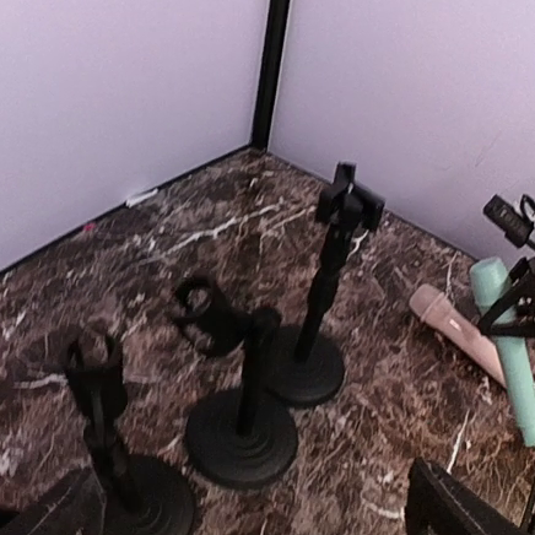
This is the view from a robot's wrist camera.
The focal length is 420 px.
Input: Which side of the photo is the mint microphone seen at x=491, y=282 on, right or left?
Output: Right
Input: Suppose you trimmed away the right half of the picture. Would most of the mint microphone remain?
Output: No
